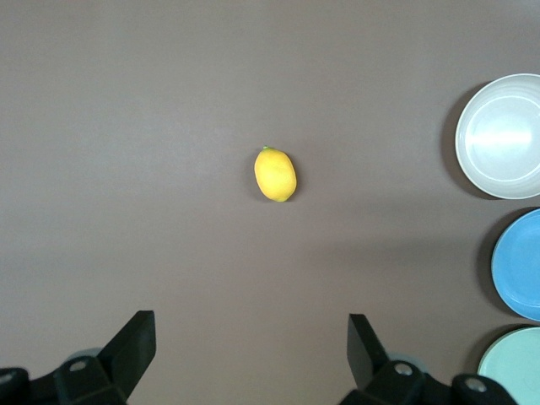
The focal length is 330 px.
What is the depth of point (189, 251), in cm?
58.3
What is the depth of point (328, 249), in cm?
57.3
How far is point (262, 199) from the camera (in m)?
0.568
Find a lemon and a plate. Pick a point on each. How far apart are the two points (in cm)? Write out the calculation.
Lemon: at (274, 170), depth: about 50.2 cm
Plate: at (498, 132), depth: about 53.1 cm
Difference across the image: about 37.3 cm
Depth difference = 53.1 - 50.2 = 2.9 cm
Total distance = sqrt(difference across the image^2 + depth difference^2) = sqrt(37.3^2 + 2.9^2) = 37.4 cm
